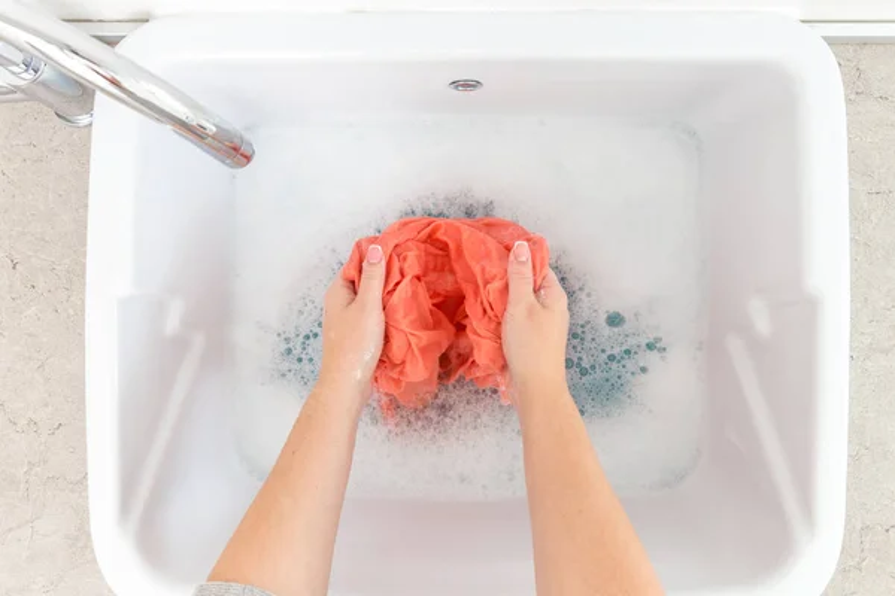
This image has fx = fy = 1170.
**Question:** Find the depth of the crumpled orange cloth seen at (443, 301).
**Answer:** 42.9 inches

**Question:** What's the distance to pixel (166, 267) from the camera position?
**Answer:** 41.3 inches

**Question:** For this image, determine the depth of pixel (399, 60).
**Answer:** 39.2 inches

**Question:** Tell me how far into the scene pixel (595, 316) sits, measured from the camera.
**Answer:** 45.5 inches

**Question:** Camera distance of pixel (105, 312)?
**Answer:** 38.5 inches

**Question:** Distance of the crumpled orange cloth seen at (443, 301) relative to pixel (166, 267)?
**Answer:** 10.0 inches

